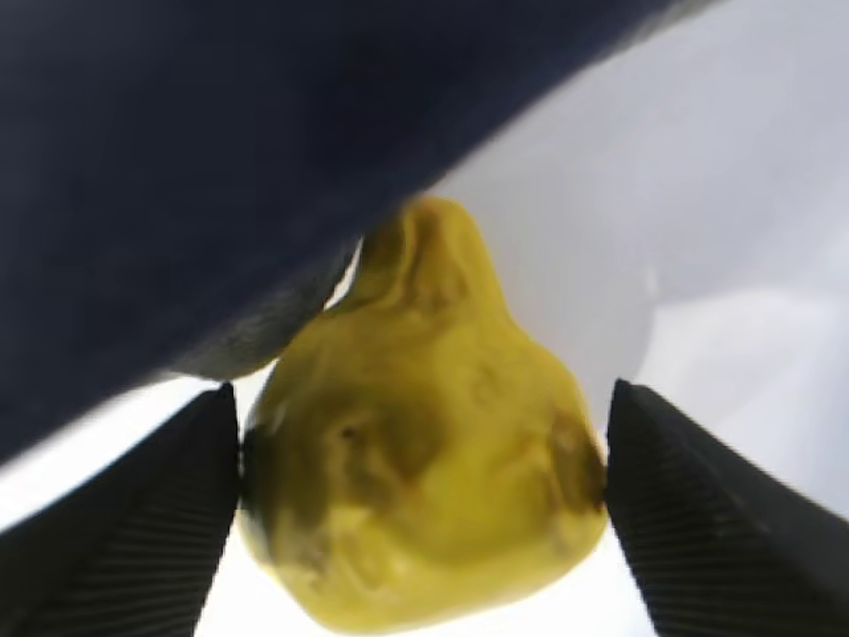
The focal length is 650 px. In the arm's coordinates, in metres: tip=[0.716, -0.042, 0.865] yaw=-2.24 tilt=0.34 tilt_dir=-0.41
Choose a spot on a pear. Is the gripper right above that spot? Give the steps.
Pear: at (425, 504)
Going straight down, the gripper lands at: (421, 430)
Gap right in the picture: about 0.001 m
Gap up in the picture: about -0.007 m
Picture right, in the arm's axes = (cos(yaw), sin(yaw)) = (cos(-2.24), sin(-2.24)) = (-0.620, -0.784)
Picture up, in the arm's axes = (-sin(yaw), cos(yaw)) = (0.784, -0.620)
Move = gap right * picture right + gap up * picture up = 0.001 * (-0.620, -0.784) + (-0.007) * (0.784, -0.620) = (-0.006, 0.004) m
Goal = tip + move = (0.716, -0.042) + (-0.006, 0.004) = (0.710, -0.038) m
Distance to move = sqrt((-0.006)^2 + 0.004^2) = 0.007 m
Lined up (within 0.02 m)? 0.007 < 0.02, so yes
